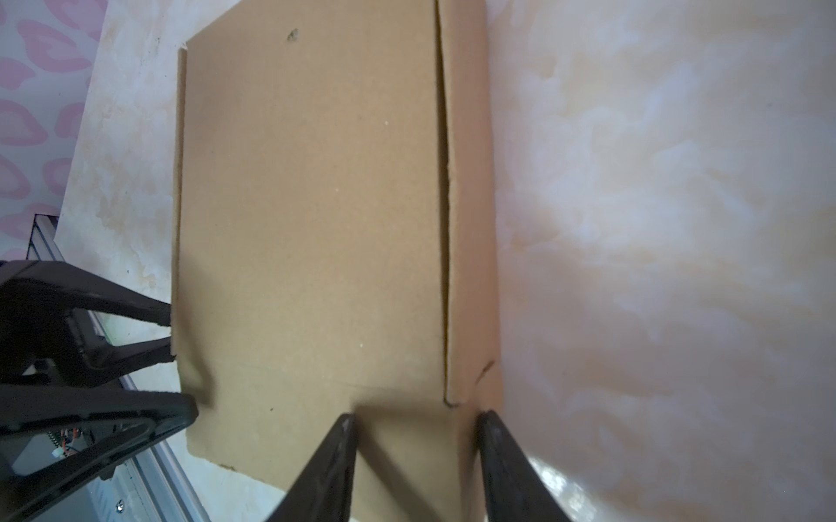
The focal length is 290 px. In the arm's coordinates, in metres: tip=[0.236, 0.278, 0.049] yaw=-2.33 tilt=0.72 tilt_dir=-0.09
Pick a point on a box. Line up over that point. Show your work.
Box: at (335, 305)
Where the gripper would land: (412, 429)
Gap right in the image ≈ -0.023 m
Gap up in the image ≈ 0.037 m
Image right, in the arm's axes = (cos(yaw), sin(yaw)) = (cos(-2.33), sin(-2.33)) = (-0.688, -0.725)
Image up, in the arm's axes = (-sin(yaw), cos(yaw)) = (0.725, -0.688)
Move = gap right · image right + gap up · image up = -0.023 · (-0.688, -0.725) + 0.037 · (0.725, -0.688) = (0.043, -0.009) m
Goal = tip + move = (0.236, 0.278) + (0.043, -0.009) = (0.279, 0.269) m
Distance to move = √(0.043² + (-0.009)²) = 0.044 m
Lined up already (within 0.02 m)? 0.044 ≥ 0.02, so no
